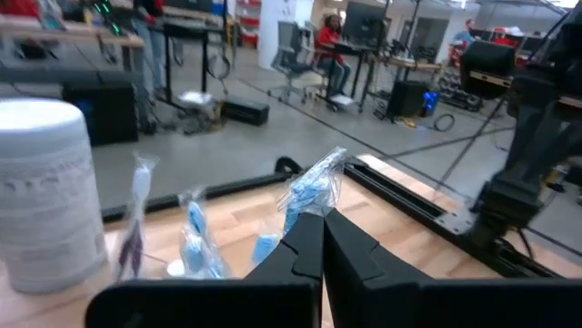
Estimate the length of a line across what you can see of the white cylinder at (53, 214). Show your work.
Actual size ≈ 23.1 cm
Opposite edges: (53, 100), (53, 291)
Apparent size = 291 − 100 = 191 px
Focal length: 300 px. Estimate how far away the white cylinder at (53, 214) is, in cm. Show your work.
Distance from the camera = focal length × actual size ÷ apparent size = 300 × 23.1 ÷ 191 = 36.3 cm
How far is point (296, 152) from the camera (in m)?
2.993
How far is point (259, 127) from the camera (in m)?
3.473
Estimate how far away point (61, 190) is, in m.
0.319
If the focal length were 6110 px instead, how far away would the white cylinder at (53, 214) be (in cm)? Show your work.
Distance from the camera = focal length × actual size ÷ apparent size = 6110 × 23.1 ÷ 191 = 739.0 cm
